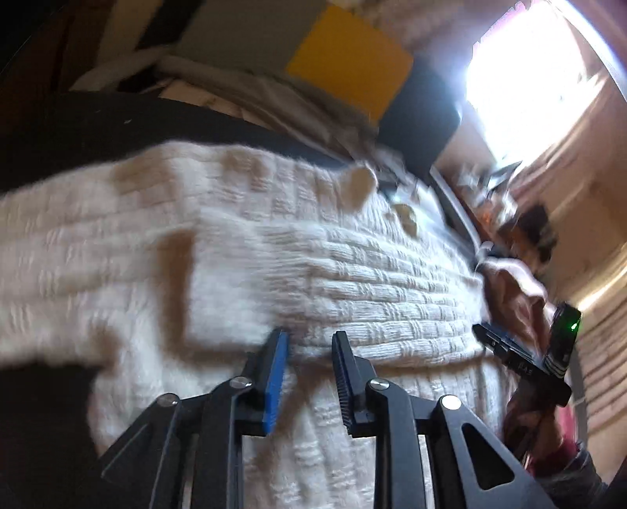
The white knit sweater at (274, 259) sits 0.145 m from the camera.
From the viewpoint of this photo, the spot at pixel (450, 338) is 0.203 m away.
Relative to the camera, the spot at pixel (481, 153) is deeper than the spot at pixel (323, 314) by 1.003 m.
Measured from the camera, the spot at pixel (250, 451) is 0.090 m away.
